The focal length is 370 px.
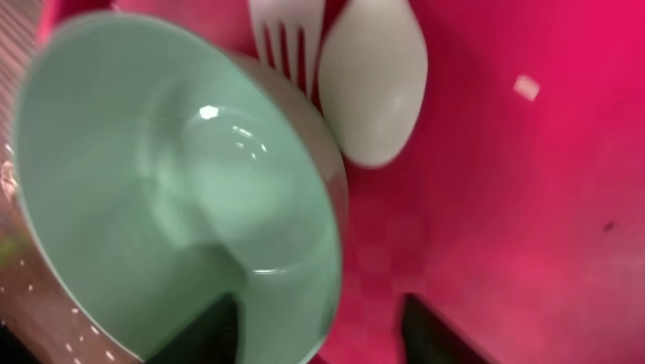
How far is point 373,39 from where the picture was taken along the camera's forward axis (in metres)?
0.114

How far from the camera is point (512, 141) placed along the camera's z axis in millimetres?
115

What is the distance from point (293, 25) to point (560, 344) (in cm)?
14.4

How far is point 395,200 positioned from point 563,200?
0.053 metres

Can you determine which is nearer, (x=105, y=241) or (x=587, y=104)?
(x=587, y=104)

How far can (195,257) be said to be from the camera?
0.518 ft

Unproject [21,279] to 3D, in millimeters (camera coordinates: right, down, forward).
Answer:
(-201, 65, 243)

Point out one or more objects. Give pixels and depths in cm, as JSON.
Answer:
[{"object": "white fork", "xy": [289, 16], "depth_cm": 12.2}, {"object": "pale green bowl", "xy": [175, 187], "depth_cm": 15.3}, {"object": "red serving tray", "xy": [528, 198], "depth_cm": 11.8}]

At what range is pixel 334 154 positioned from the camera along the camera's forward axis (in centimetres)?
12.3

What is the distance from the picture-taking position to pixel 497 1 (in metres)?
0.105

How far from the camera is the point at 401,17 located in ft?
0.362

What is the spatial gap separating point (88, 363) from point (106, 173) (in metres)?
0.179

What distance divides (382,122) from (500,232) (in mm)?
55

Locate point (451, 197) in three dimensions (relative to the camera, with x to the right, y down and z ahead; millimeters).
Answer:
(44, 5, 127)

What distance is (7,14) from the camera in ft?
0.576

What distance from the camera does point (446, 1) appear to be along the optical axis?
10.9cm

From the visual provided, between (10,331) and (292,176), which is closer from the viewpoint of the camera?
(292,176)

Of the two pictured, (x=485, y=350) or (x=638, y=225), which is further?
(x=485, y=350)
